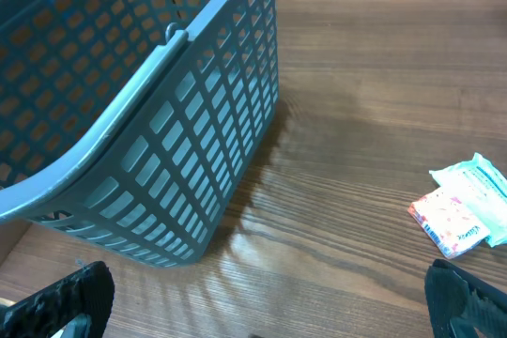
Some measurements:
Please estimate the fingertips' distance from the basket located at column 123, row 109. 139 millimeters
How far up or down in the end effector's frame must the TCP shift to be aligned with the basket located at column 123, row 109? 26 millimeters up
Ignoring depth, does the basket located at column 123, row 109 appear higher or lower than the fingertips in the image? higher
